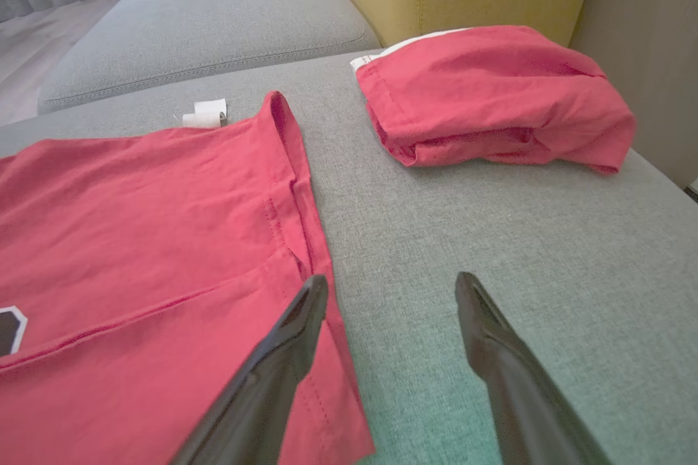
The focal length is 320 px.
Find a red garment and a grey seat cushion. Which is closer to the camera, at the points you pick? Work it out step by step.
Red garment: pixel (481, 92), depth ≈ 19.9 cm
Grey seat cushion: pixel (648, 309), depth ≈ 15.0 cm
Comparison: 15.0 < 19.9
Answer: grey seat cushion
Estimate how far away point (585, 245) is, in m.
0.173
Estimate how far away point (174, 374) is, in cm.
12.9
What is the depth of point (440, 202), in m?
0.189
